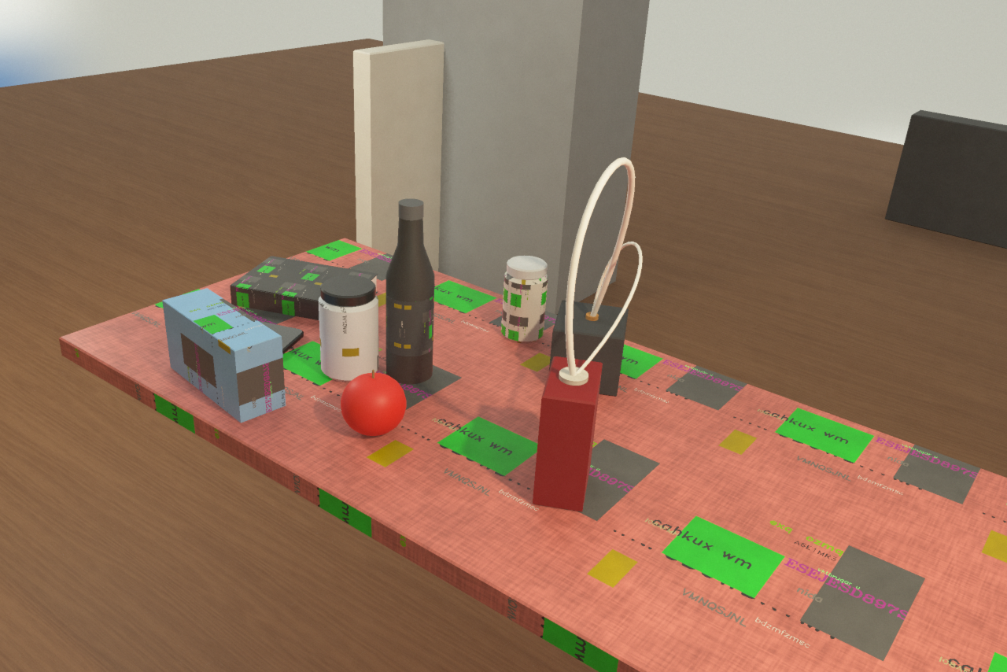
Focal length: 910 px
Query: Which is farther away in this picture, the box seen at (x=225, y=353) or the book seen at (x=287, y=286)?
Result: book
Query: Does the bottle seen at (x=410, y=300) fall at a range of less than 20 inches from the camera? (Y/N)
Result: N
Query: Out of the surface at (x=550, y=489) and the jar seen at (x=524, y=299), which is closer in?
Result: surface at (x=550, y=489)
Query: I need to know which is nearer the camera, the surface at (x=539, y=12) or the surface at (x=73, y=632).
Result: surface at (x=73, y=632)
Query: Calculate the distance from the jar seen at (x=524, y=299) to the surface at (x=359, y=313). Report lengths in inches. Just the number.
Result: 9.6
Query: Work out how far the surface at (x=210, y=357) is from the camera's viewpoint. Report lengths in inches. Just the number.
Result: 41.9
Query: I'm trying to figure out if the surface at (x=123, y=175) or the surface at (x=355, y=415) is closer to the camera. Which?
Result: surface at (x=355, y=415)
Query: camera to the surface at (x=359, y=313) distance pls
Report lengths in inches. Just the number.
Result: 43.7
